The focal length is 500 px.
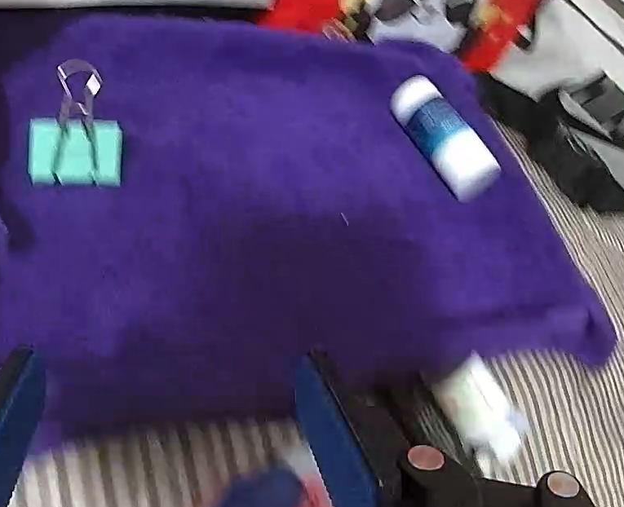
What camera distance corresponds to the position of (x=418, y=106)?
312 mm

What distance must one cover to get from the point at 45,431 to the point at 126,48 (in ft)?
0.67

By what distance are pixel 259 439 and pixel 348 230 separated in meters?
0.12

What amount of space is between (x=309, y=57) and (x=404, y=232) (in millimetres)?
125

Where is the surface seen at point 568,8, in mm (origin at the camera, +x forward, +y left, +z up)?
(357, -237, 198)

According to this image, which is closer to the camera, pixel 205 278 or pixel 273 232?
pixel 205 278

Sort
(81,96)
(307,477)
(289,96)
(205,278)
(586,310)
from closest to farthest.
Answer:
(307,477) < (205,278) < (81,96) < (586,310) < (289,96)

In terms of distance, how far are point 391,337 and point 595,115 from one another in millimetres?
322

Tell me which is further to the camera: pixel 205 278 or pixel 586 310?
pixel 586 310

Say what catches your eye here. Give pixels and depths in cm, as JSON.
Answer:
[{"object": "blue label", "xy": [439, 132], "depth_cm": 30.3}, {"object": "green binder clip", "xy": [75, 152], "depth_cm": 20.3}, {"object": "purple cloth", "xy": [179, 269], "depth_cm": 20.7}]

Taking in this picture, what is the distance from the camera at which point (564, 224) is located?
37.0 cm

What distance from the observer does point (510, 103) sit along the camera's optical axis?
0.41 m

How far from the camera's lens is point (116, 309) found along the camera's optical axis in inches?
7.31

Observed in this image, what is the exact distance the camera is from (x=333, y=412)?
0.09 metres

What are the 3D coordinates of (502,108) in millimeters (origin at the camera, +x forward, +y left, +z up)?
(409, -174, 121)

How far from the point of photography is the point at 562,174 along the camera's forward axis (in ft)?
1.29

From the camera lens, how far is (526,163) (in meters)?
0.40

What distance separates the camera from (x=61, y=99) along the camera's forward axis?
0.23m
